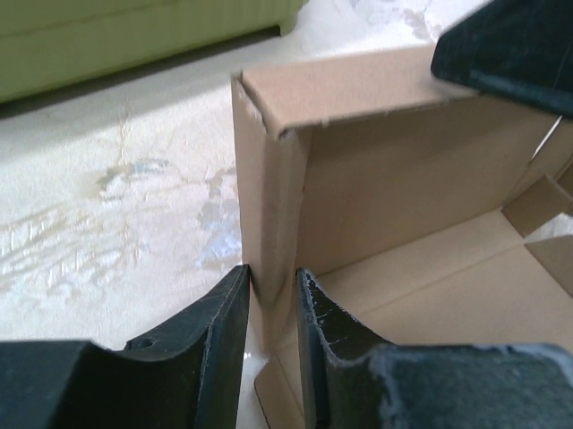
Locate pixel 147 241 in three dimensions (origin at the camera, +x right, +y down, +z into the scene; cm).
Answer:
(-8.4, 1.4, 20.0)

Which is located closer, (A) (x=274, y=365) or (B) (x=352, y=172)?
(B) (x=352, y=172)

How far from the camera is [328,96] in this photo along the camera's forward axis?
9.4cm

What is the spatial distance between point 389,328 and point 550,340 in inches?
3.93

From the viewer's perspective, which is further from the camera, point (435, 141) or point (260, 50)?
point (260, 50)

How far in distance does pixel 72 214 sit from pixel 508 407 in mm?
226

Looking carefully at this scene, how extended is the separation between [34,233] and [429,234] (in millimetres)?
238

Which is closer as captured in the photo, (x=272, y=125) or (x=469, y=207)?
(x=272, y=125)

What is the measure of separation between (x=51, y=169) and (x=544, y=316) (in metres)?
0.319

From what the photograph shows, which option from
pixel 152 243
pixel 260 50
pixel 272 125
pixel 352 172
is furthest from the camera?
pixel 260 50

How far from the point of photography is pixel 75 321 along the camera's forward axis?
173 millimetres

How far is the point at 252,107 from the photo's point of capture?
9.0cm

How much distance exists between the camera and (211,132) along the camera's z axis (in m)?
0.250

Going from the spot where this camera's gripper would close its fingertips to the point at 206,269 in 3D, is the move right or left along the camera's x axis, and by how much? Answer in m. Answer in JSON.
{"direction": "left", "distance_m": 0.040}

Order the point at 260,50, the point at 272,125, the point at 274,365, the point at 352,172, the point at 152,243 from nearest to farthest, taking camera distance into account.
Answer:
the point at 272,125
the point at 352,172
the point at 274,365
the point at 152,243
the point at 260,50

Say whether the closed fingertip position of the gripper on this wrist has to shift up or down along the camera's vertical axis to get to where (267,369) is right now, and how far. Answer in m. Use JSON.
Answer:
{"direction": "down", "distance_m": 0.052}

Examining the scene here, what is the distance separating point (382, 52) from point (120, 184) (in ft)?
0.575

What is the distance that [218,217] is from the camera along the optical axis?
21.6 cm

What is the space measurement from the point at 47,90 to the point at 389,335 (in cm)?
28.1

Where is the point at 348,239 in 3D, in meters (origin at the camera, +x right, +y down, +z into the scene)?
(0.030, 0.012, 0.186)

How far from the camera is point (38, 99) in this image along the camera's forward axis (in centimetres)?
24.0

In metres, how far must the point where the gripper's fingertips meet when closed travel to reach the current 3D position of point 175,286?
0.071

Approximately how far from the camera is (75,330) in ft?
0.560

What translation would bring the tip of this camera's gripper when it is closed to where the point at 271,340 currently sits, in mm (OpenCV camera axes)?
(-2, 36, 22)

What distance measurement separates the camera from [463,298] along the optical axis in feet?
0.695

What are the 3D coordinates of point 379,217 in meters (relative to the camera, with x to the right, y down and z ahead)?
(0.045, 0.000, 0.181)

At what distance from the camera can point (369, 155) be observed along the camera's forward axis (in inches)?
5.36
